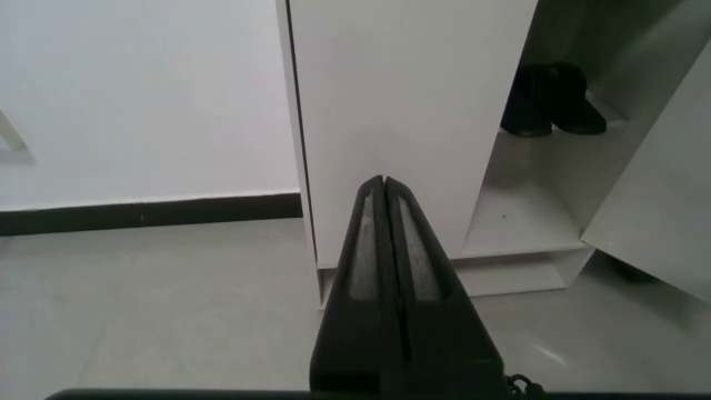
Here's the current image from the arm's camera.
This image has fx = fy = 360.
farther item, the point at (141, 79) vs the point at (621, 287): the point at (621, 287)
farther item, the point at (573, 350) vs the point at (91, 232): the point at (91, 232)
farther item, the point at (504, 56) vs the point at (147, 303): the point at (147, 303)
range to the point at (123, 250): 89.4 cm
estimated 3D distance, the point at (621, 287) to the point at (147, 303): 107.9 cm
